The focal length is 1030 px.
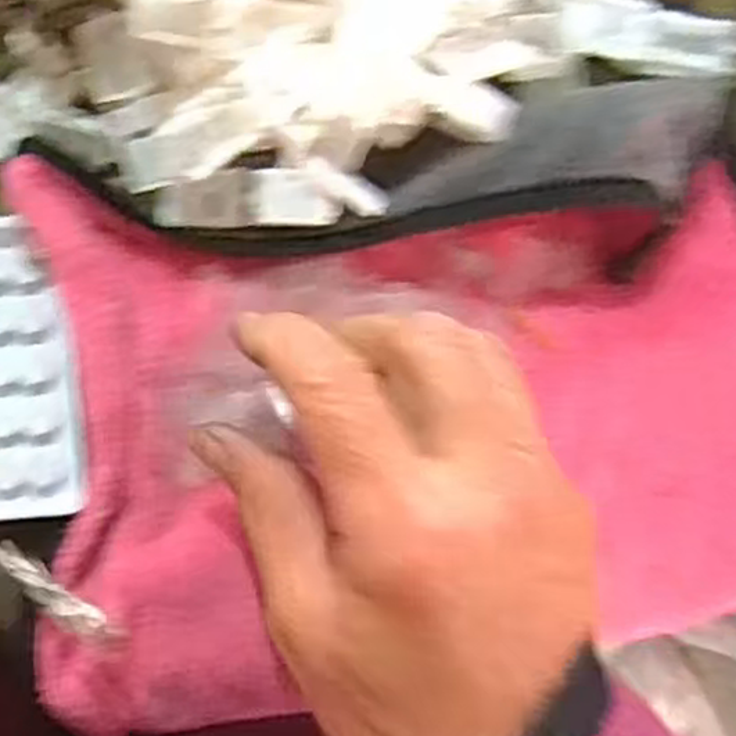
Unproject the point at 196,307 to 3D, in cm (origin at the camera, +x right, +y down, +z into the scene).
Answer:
(-5.7, -2.0, 33.2)

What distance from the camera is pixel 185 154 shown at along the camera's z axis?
31.3 centimetres

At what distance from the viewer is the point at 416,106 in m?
0.32

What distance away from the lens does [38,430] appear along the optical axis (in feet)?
1.02

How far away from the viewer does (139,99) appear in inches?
12.52

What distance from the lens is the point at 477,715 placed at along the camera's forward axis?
0.824 feet

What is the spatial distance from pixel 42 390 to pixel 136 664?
0.299 ft

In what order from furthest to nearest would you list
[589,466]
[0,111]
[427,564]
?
[589,466] > [0,111] > [427,564]

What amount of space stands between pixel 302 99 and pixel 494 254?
87mm

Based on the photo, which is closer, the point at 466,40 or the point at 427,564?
the point at 427,564

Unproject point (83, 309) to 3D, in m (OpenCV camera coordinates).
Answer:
(-0.088, -0.018, 0.310)

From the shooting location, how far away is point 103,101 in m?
0.31

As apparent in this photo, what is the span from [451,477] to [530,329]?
0.12 m

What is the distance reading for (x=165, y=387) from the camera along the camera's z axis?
325 millimetres

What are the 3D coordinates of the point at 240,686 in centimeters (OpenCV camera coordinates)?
(-4.3, 10.5, 33.7)

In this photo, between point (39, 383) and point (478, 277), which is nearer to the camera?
point (39, 383)

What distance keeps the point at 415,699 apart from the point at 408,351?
0.280ft

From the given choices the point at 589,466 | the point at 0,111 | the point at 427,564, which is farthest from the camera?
the point at 589,466

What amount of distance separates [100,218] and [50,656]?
13.8 centimetres

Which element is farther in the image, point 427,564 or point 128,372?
point 128,372

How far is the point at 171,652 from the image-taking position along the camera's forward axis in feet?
1.05

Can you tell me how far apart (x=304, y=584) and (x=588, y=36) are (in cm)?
21.2

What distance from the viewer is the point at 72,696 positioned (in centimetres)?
30.7
